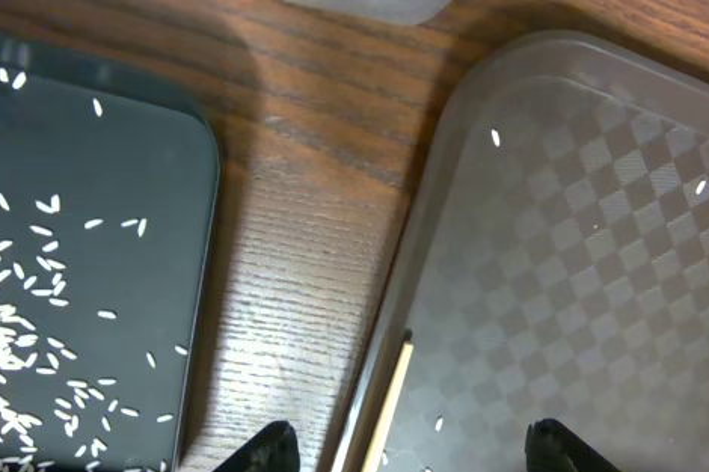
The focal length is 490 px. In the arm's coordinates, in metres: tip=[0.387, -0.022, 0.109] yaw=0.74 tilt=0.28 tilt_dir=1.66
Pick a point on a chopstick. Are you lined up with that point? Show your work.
Chopstick: pixel (377, 439)
Going straight down, the gripper lands at: (365, 287)
Gap right in the picture: about 0.004 m
Gap up in the picture: about -0.073 m
Picture right, in the arm's axes = (cos(yaw), sin(yaw)) = (cos(0.74), sin(0.74)) = (0.738, 0.674)
Picture up, in the arm's axes = (-sin(yaw), cos(yaw)) = (-0.674, 0.738)
Move = gap right * picture right + gap up * picture up = 0.004 * (0.738, 0.674) + (-0.073) * (-0.674, 0.738) = (0.052, -0.051) m
New position = tip + move = (0.387, -0.022) + (0.052, -0.051) = (0.439, -0.073) m
Length of the move = sqrt(0.052^2 + (-0.051)^2) = 0.073 m
Lined up (within 0.02 m)? 0.073 >= 0.02, so no
